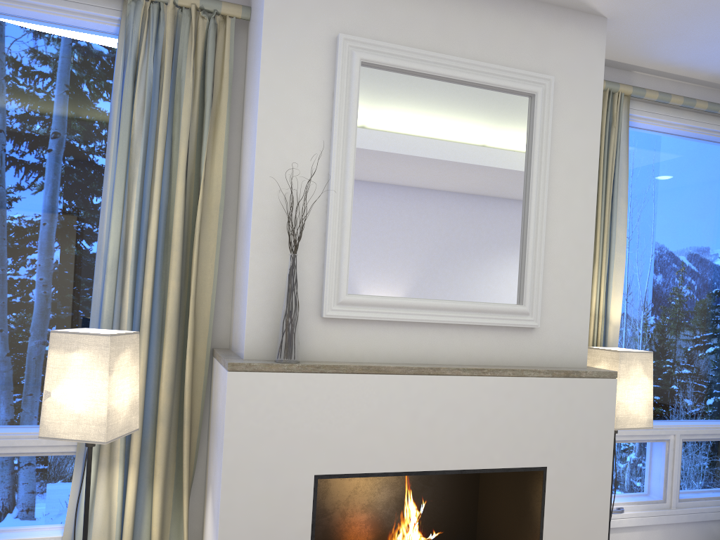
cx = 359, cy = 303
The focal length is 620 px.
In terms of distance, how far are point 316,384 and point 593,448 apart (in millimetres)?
1104

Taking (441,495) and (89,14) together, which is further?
(441,495)

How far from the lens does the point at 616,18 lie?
2427 mm

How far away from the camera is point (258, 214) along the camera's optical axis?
2008mm

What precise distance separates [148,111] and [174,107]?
0.31 ft

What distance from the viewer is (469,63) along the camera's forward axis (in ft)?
7.24

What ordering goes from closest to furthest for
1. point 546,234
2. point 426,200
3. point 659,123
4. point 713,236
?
point 426,200
point 546,234
point 659,123
point 713,236

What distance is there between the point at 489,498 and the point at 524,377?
0.68 metres

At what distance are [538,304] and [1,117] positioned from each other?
2.03 metres

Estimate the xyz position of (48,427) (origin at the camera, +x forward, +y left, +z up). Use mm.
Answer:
(1818, 911, -363)

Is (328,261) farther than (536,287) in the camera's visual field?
No

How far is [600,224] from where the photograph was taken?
9.22ft

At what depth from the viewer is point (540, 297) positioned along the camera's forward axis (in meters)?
2.32

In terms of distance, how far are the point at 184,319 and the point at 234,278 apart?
235mm

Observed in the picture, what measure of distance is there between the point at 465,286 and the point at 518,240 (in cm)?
28

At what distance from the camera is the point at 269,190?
202 centimetres

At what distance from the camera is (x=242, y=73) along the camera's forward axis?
7.75ft

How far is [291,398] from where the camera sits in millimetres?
1954

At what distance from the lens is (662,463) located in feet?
10.1

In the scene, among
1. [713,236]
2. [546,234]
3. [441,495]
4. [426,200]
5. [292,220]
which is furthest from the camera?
[713,236]

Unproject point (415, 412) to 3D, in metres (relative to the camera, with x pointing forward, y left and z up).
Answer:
(2.09, -0.19, -0.37)

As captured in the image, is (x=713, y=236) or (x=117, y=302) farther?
(x=713, y=236)

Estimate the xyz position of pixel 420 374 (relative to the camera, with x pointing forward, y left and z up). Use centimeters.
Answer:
(210, -20, -24)
